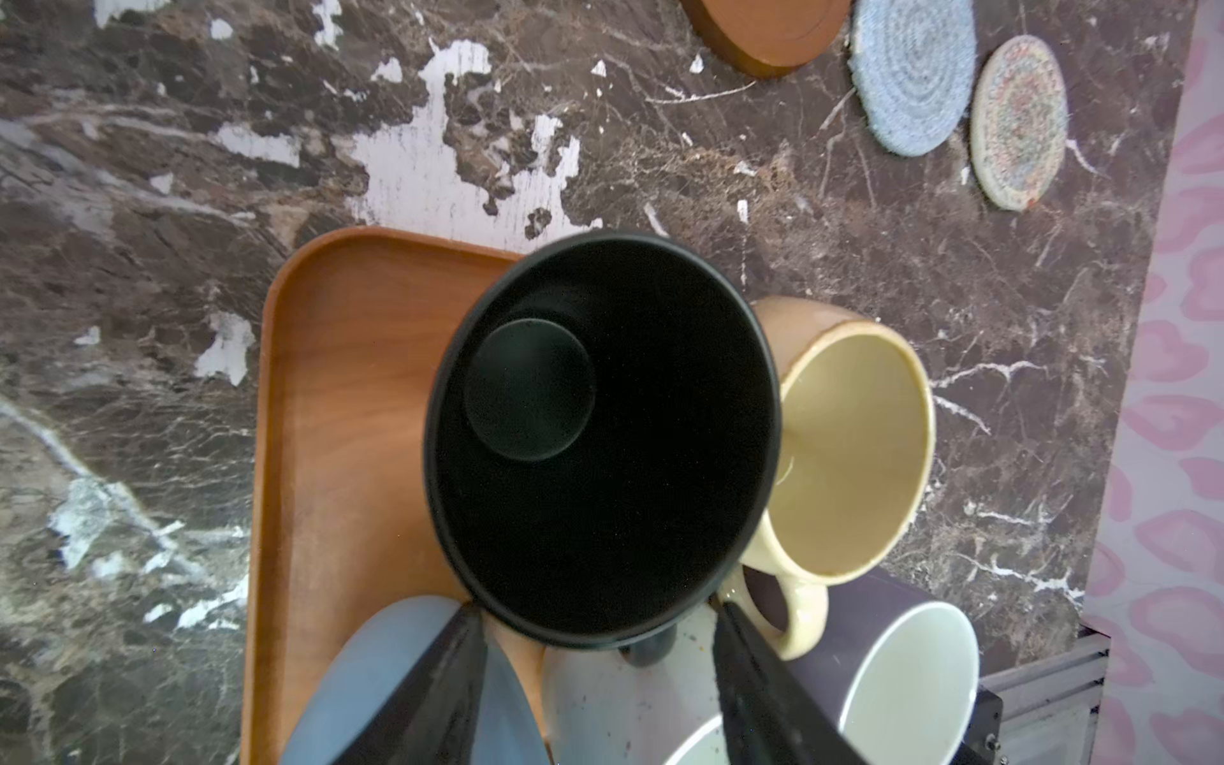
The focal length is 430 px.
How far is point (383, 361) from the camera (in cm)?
16.8
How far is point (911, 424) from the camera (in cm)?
16.1
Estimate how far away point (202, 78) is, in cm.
14.3
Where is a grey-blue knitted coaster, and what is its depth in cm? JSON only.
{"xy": [911, 38], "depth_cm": 25.0}
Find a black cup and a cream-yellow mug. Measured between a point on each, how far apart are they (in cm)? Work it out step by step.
Black cup: pixel (588, 447), depth ~ 18.0 cm
Cream-yellow mug: pixel (856, 389), depth ~ 17.1 cm
Offset across the image ~ 10.9 cm
Depth offset = 18.0 - 17.1 = 0.9 cm
Total distance = sqrt(offset across the image**2 + depth offset**2) = sqrt(10.9**2 + 0.9**2) = 10.9 cm
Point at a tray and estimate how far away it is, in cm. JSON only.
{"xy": [371, 296], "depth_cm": 16.4}
